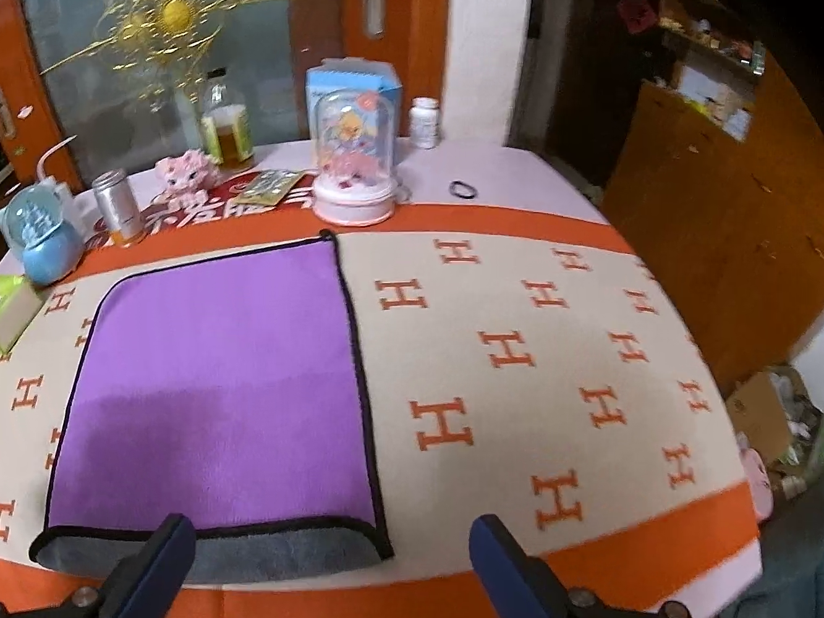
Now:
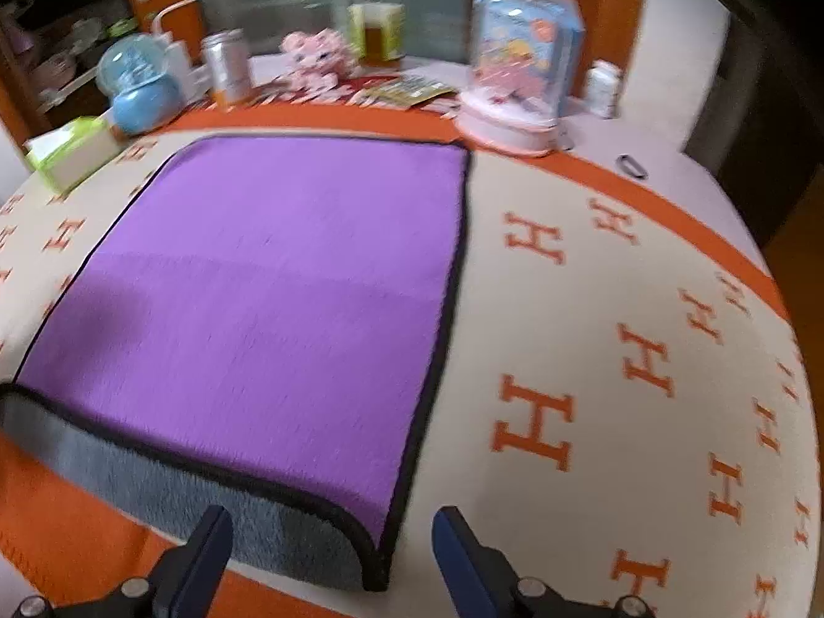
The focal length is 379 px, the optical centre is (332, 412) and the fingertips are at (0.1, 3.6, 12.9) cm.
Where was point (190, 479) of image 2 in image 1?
[249, 538]
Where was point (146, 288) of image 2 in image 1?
[139, 422]
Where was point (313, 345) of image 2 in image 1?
[282, 427]
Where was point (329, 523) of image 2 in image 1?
[344, 527]
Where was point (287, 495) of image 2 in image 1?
[312, 522]
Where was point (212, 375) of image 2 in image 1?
[224, 469]
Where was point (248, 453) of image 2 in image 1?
[272, 510]
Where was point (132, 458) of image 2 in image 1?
[200, 542]
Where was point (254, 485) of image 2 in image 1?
[288, 525]
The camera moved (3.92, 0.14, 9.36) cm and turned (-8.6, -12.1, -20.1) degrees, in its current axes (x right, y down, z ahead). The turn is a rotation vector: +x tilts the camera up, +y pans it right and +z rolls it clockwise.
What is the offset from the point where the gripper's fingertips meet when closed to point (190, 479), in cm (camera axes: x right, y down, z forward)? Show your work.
Match in image 1: (249, 538)
Lens distortion: small
With the camera's turn undone = (249, 538) rotated by (8.6, 12.1, 20.1) degrees = (304, 455)
Disparity in x = 304 - 190 = 114 px
Pixels from centre = 304 - 332 = -28 px
Depth = (focal length · move right - pixels from centre · move ahead) / disparity = (379 · 3.92 - (-28) · 9.36) / 114 = (1485.68 - (-262.08)) / 114 = 1747.76 / 114 = 15.3 cm
Right of the camera ≈ -6.1 cm
Down from the camera ≈ 2.9 cm
From the fingertips = (right, down, depth) - fingertips = (-6.1, 2.9, 15.3) - (0.1, 3.6, 12.9) = (-6.2, -0.7, 2.4) cm
Between the fingers? no
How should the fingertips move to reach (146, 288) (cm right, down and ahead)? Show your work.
Match in image 1: (139, 422)
Lens distortion: noticeable, but triangulation still works here
With the camera's turn undone = (139, 422) rotated by (8.6, 12.1, 20.1) degrees = (245, 317)
Disparity in x = 245 - 146 = 99 px
Pixels from centre = 245 - 332 = -87 px
Depth = (focal length · move right - pixels from centre · move ahead) / disparity = (379 · 3.92 - (-87) · 9.36) / 99 = (1485.68 - (-814.32)) / 99 = 2300 / 99 = 23.2 cm
Right of the camera ≈ -13.0 cm
Down from the camera ≈ -8.7 cm
From the fingertips = (right, down, depth) - fingertips = (-13.0, -8.7, 23.2) - (0.1, 3.6, 12.9) = (-13.1, -12.3, 10.3) cm
Between the fingers? no
